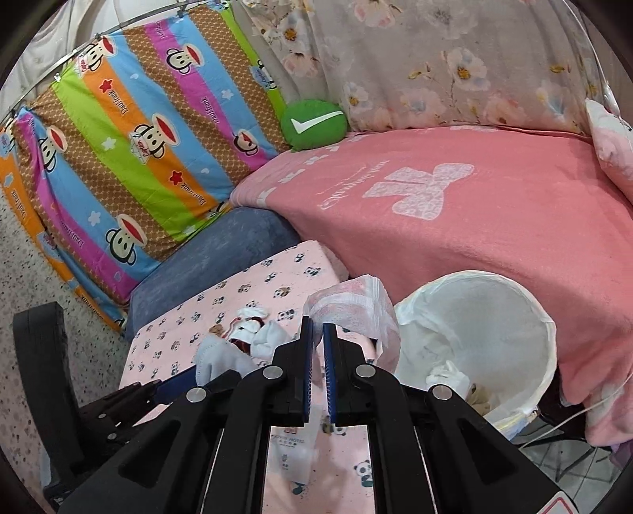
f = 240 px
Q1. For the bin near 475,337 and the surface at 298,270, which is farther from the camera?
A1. the surface at 298,270

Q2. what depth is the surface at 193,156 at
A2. 906 millimetres

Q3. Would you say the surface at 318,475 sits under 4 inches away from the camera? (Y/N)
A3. N

